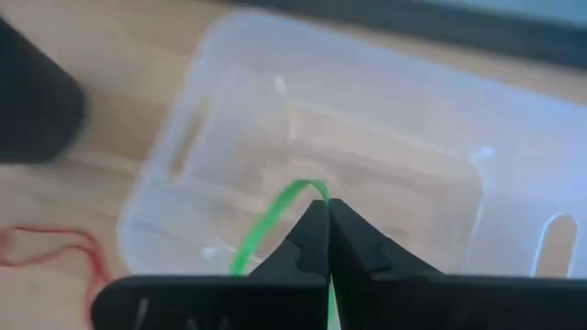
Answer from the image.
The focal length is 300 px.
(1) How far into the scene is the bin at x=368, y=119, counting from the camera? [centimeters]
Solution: Approximately 20.9 centimeters
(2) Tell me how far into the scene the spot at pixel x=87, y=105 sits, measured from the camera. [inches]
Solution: Approximately 9.1 inches
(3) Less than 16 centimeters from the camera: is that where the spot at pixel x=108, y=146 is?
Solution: No
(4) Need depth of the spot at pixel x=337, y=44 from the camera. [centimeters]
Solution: Approximately 21.9 centimeters
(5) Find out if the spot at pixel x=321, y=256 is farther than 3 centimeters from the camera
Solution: Yes
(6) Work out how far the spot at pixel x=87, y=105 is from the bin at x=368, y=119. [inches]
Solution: Approximately 8.5 inches
